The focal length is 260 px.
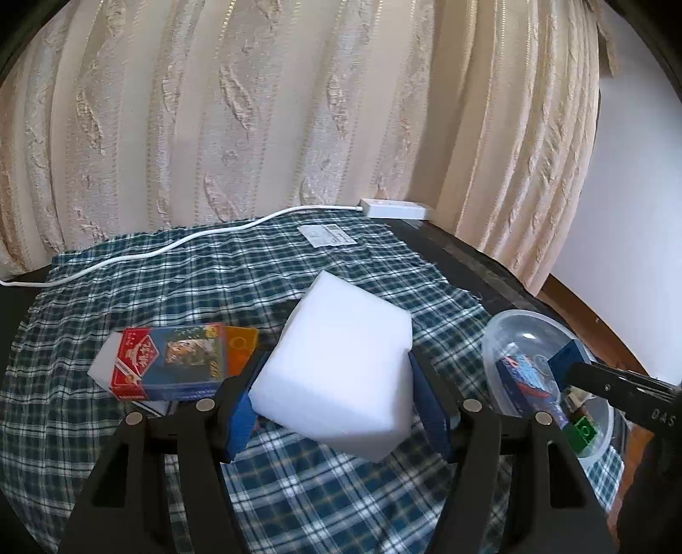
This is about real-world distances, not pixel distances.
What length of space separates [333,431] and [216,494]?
2.01 inches

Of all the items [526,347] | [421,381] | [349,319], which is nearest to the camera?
[421,381]

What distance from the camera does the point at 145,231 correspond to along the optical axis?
35.8 centimetres

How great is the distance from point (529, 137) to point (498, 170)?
0.762 feet

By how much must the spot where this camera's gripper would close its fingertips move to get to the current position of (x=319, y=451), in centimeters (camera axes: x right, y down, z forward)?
(-1.2, 8.7, 3.2)

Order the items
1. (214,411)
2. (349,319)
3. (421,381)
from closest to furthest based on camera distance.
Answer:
1. (214,411)
2. (421,381)
3. (349,319)

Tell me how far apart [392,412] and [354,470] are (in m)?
0.110

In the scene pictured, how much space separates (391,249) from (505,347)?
24.5cm

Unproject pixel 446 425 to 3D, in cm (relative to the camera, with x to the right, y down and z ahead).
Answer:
(3.4, 4.3, 6.7)

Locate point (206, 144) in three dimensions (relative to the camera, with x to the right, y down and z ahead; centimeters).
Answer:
(-20.2, -22.0, 32.9)

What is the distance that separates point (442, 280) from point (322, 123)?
320 mm

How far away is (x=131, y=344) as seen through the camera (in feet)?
0.486

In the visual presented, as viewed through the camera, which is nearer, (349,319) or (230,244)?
(349,319)

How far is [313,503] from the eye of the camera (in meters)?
0.129

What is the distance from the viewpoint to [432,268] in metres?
0.400

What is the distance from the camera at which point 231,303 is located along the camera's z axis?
276mm

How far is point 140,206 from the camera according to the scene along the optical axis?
0.324 metres

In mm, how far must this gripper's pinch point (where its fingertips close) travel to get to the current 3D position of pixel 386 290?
216

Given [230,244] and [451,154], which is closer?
[230,244]

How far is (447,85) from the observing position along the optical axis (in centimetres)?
39.9

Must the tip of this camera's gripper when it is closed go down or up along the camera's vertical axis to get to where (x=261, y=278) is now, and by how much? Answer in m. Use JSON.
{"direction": "up", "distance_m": 0.043}

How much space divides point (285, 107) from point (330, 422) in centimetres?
42.0

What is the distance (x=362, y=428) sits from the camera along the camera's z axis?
3.24 inches

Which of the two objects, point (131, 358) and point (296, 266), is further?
point (296, 266)

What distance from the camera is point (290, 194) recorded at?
45.5 cm

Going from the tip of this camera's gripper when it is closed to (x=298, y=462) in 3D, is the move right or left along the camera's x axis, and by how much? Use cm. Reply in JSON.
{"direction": "left", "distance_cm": 2.6}

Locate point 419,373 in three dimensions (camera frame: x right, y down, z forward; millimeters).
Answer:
(34, 36, 99)
